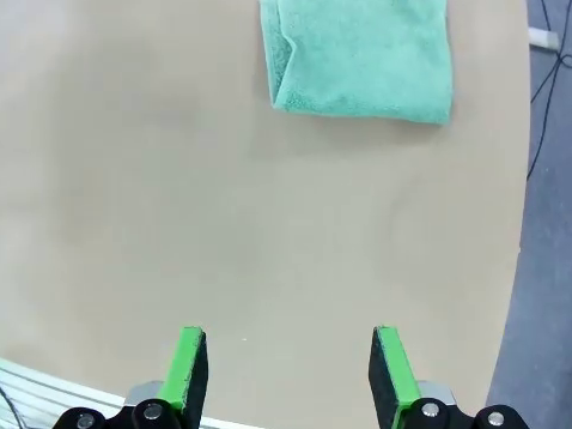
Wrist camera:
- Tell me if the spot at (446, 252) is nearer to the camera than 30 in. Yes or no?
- yes
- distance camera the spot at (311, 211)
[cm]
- Roughly 43.0 cm.
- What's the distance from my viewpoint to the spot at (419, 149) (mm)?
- The camera is 413 mm from the spot at (419, 149).
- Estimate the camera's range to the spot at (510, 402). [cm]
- 127.4 cm, roughly.
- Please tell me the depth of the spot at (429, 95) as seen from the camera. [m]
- The spot at (429, 95) sits about 0.381 m away.
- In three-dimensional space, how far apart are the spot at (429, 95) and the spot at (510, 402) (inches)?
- Around 52.8 in.
